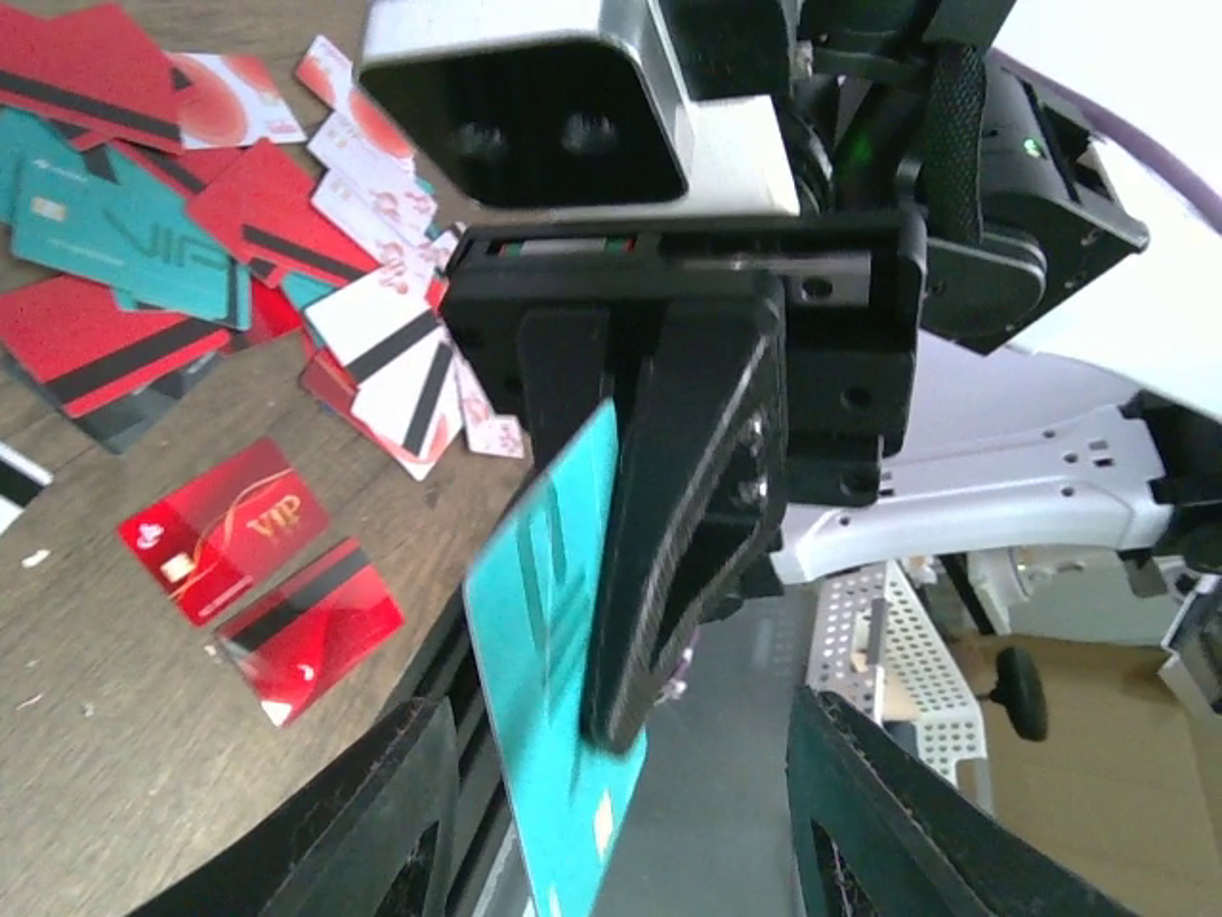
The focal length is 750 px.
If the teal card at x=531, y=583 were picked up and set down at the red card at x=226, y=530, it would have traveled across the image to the left.
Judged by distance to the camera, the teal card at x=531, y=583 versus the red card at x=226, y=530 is closer.
